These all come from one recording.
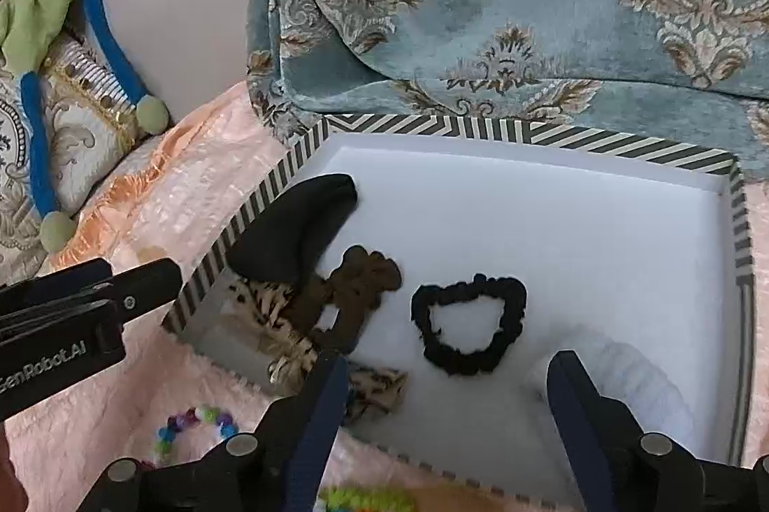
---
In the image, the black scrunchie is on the right.
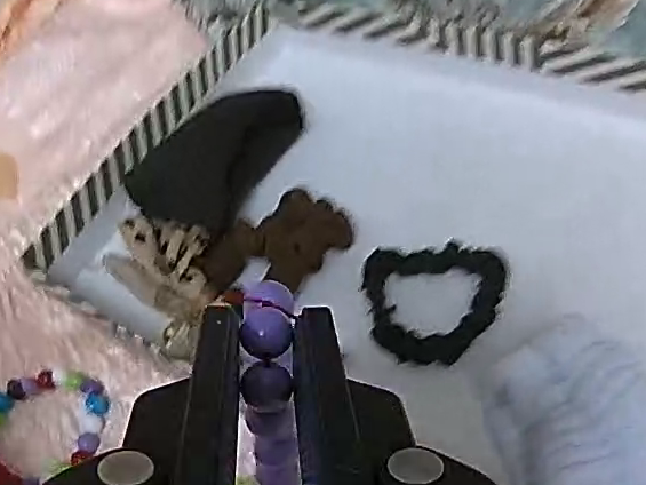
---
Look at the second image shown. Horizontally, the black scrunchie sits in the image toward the right.
